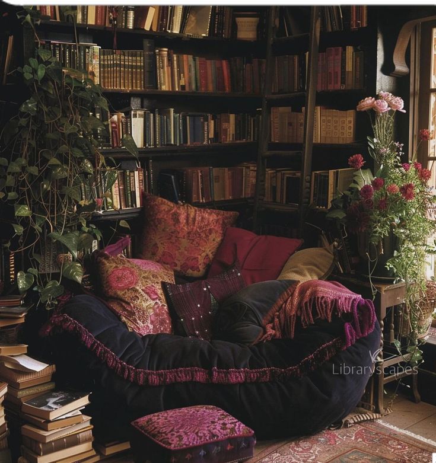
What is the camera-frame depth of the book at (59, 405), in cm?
252.0
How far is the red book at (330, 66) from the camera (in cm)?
363.1
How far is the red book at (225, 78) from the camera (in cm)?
395.5
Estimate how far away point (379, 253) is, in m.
3.06
